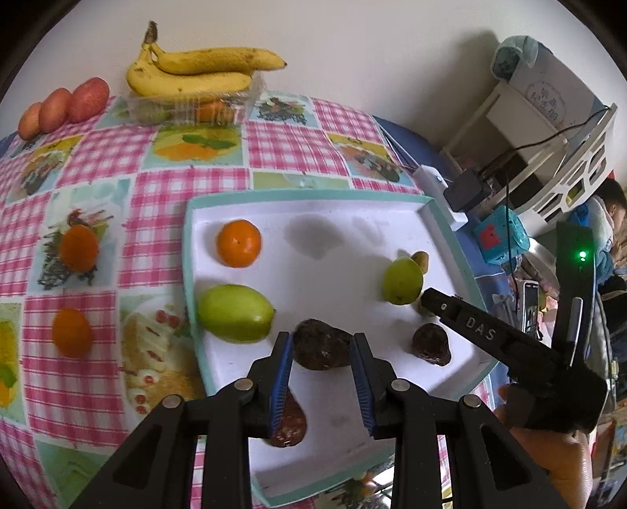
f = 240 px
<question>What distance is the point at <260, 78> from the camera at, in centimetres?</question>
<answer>The point at <260, 78> sits about 26.9 cm away.</answer>
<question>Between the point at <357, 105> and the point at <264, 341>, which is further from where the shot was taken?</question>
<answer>The point at <357, 105>, I'd say.</answer>
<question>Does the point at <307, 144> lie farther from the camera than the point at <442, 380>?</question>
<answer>Yes.</answer>
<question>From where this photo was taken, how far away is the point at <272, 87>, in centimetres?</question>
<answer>Somewhere near 37.3 cm.</answer>
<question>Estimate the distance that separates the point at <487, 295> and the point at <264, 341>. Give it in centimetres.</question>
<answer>Looks like 33.6 cm.</answer>
